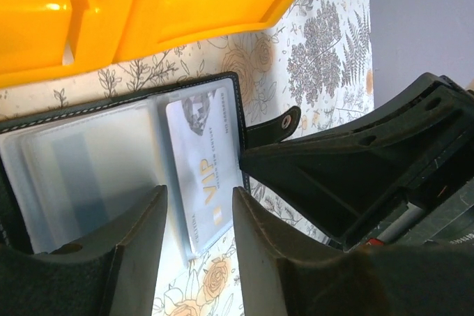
What is the separation between the fingertips and the yellow bin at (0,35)? 0.103 metres.
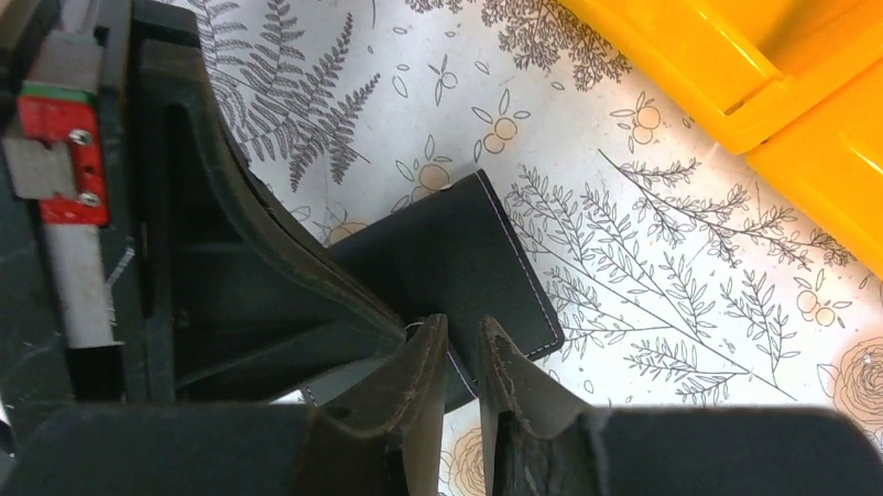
What is the separation between the fingertips and the yellow bin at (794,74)? 0.139 metres.
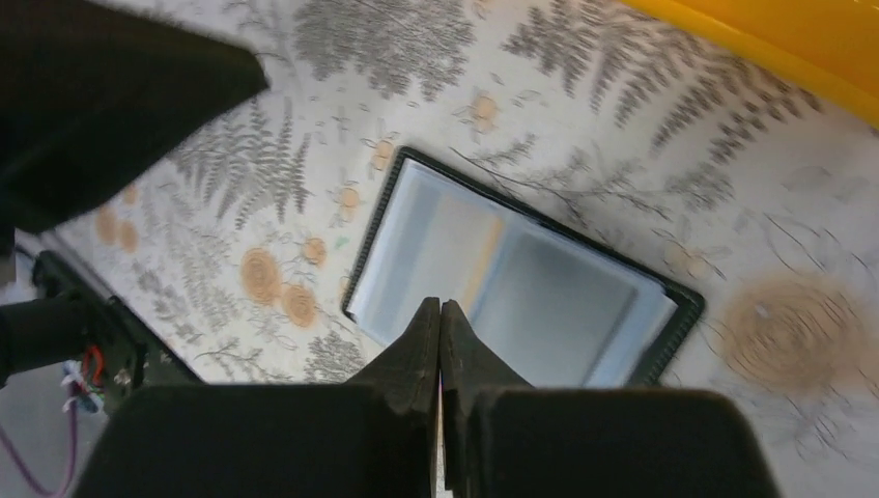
What is the separation between the fingertips and the yellow bin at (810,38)? 0.155 metres.
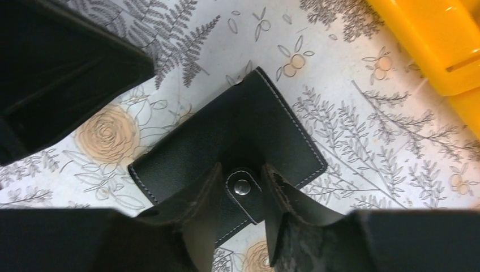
What is the separation between the fingertips and the black cover at (244,132)? 0.024 metres.
